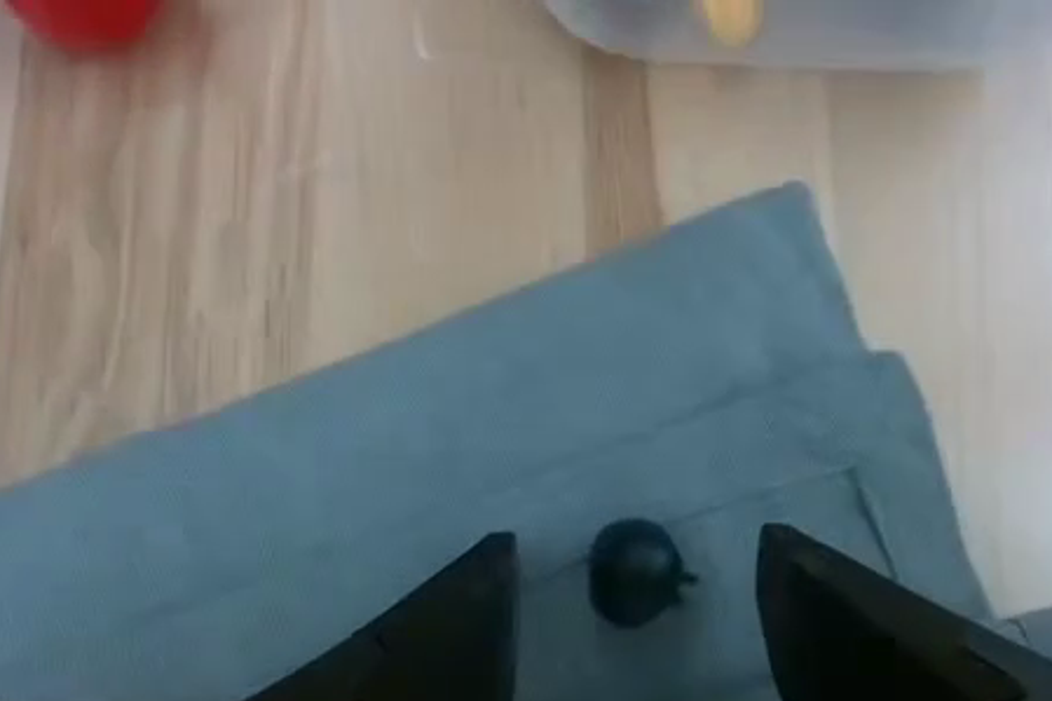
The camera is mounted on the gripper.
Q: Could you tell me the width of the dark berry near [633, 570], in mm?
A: 15 mm
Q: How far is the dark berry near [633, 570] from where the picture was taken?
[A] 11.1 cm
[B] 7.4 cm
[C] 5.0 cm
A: A
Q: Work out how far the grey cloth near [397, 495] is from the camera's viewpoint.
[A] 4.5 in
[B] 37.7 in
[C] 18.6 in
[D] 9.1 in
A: A
